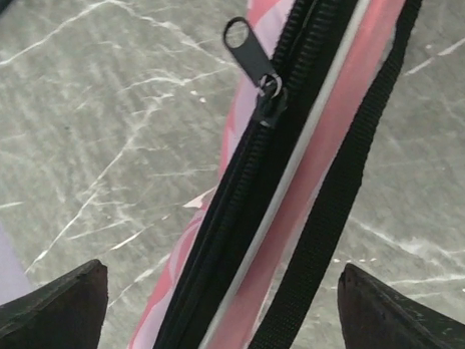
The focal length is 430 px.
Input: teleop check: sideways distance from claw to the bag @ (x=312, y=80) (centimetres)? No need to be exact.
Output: 2 cm to the right
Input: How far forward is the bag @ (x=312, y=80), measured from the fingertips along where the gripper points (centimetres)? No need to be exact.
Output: Around 1 cm
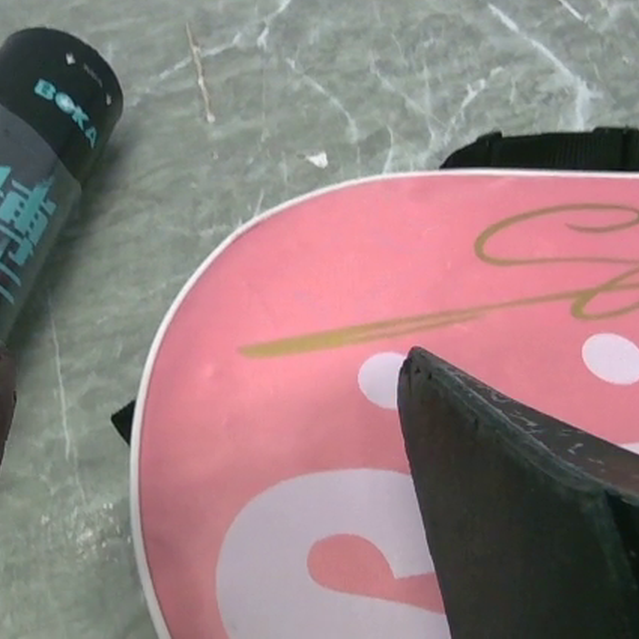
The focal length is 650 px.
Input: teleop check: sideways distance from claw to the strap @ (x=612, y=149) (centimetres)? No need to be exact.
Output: 17 cm to the right
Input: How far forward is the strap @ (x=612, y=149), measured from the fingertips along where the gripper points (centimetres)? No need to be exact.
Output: Around 15 cm
